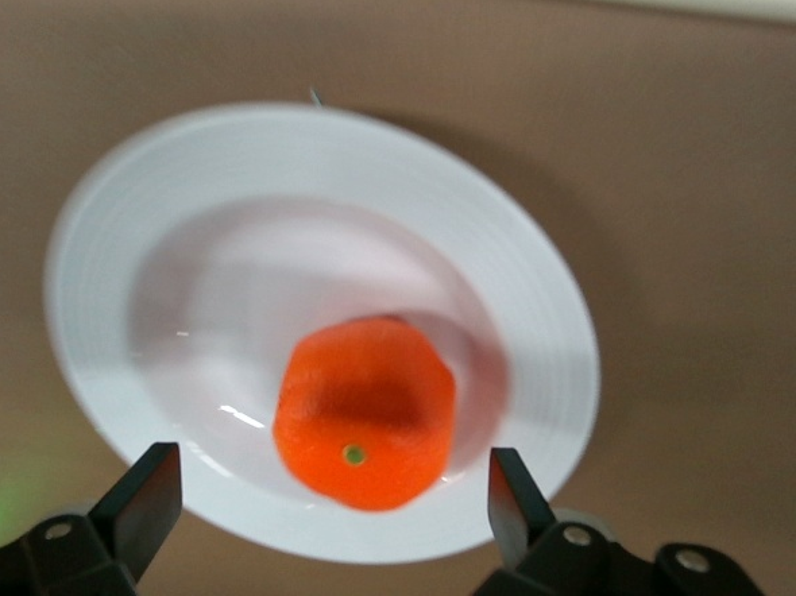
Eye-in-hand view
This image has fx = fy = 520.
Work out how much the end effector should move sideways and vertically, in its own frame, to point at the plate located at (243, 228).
Shift 36 millimetres left and 78 millimetres up.
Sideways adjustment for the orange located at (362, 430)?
From here, 8 millimetres right.
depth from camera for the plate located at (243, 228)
That's 194 millimetres.
